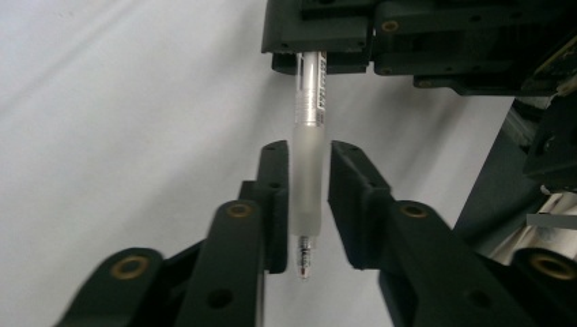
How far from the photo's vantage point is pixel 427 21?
89 millimetres

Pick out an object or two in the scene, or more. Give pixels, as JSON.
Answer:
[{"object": "clear pen", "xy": [308, 157]}]

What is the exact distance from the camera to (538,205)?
0.674 ft

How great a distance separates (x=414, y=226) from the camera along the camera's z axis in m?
0.06

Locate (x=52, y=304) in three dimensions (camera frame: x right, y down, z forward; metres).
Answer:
(-0.088, 0.053, 0.109)

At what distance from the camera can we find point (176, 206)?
129mm

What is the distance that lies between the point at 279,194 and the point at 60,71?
0.11 m

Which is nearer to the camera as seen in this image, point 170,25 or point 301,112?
point 301,112

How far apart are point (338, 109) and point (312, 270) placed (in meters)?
0.09

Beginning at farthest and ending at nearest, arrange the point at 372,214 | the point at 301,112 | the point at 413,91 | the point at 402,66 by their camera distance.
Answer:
the point at 413,91
the point at 402,66
the point at 301,112
the point at 372,214

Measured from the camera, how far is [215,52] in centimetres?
14.6

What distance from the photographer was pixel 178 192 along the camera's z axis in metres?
0.13

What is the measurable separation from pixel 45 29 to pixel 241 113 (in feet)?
0.29

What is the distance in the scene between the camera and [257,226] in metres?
0.07

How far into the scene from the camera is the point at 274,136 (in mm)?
149

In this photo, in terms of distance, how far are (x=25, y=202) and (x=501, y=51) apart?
190 millimetres

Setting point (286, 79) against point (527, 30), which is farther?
point (286, 79)

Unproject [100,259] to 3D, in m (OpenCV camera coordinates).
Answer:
(-0.075, 0.038, 0.116)
